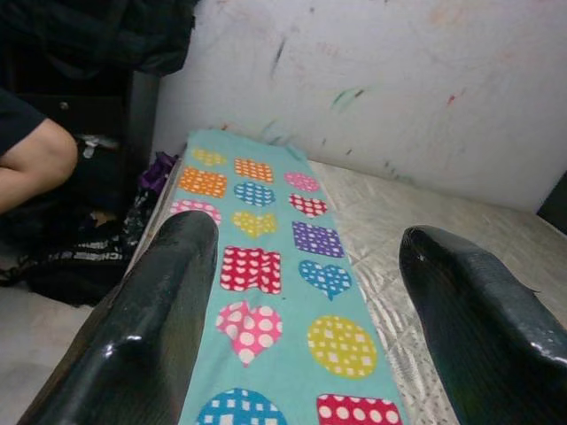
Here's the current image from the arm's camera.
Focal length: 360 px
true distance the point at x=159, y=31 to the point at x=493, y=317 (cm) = 102.4
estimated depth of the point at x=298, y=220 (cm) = 98.2
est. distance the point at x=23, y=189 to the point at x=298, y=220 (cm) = 61.6
